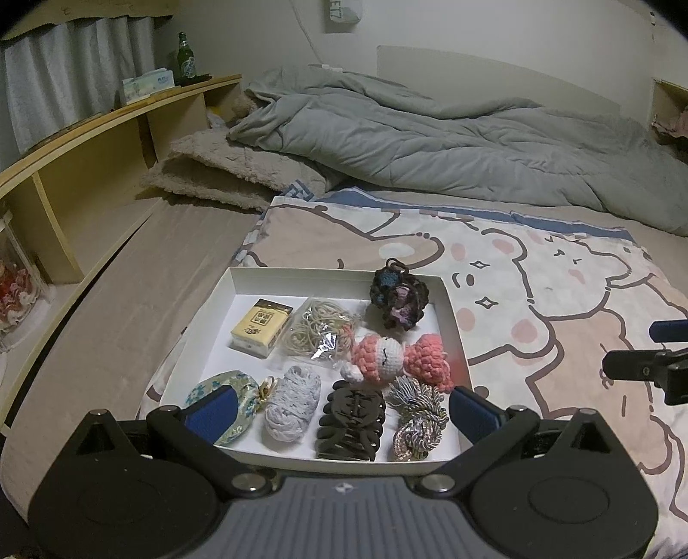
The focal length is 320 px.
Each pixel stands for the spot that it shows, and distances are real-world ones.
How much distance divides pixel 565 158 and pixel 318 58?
98.2cm

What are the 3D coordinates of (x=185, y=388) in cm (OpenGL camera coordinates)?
(-18.2, -8.6, -32.9)

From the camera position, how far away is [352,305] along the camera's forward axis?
1.524 feet

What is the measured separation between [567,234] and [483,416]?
73.4 cm

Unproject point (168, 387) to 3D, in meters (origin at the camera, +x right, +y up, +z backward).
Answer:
(-0.186, -0.078, -0.298)

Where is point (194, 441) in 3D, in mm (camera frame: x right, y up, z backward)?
(-39, -34, -73)

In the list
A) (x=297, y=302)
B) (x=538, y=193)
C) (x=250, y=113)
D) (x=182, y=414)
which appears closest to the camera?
(x=182, y=414)

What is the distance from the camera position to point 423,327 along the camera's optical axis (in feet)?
1.429

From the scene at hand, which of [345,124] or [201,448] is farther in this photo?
[345,124]

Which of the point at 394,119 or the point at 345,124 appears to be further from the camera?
the point at 394,119

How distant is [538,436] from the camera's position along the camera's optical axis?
3.15 inches

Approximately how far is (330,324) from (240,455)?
191 mm

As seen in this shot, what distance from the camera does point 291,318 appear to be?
15.89 inches

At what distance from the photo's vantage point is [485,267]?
52.4 cm

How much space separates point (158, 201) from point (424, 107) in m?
0.879

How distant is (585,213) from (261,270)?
0.908 metres

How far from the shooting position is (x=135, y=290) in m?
0.505

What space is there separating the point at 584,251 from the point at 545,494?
0.733 metres

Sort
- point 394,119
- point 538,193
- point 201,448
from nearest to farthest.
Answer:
point 201,448, point 538,193, point 394,119

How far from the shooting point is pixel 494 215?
66.7 centimetres

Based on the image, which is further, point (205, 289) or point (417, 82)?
point (417, 82)

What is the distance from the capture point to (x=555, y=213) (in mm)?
711

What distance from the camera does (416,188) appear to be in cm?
77.8
